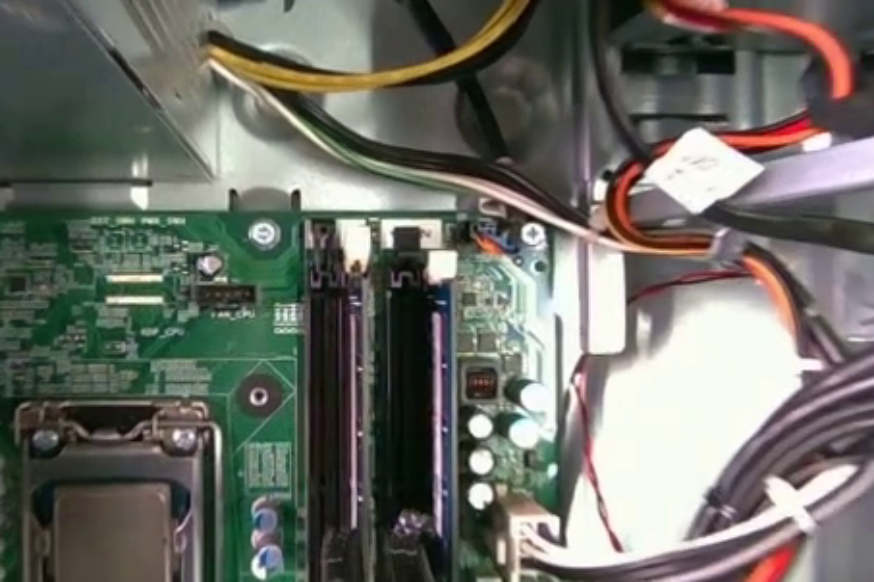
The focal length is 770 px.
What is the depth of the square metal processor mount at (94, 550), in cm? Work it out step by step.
True span ≈ 3.1 cm
Endpoints: (52, 551), (172, 549)
Apparent span = √((172 - 52)² + (551 - 549)²) = 120 px
Distance = focal length · true span / apparent span = 770 · 3.1 / 120 = 19.9 cm
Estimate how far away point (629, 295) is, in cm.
22.3
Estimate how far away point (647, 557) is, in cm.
16.4
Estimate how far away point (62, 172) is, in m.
0.19
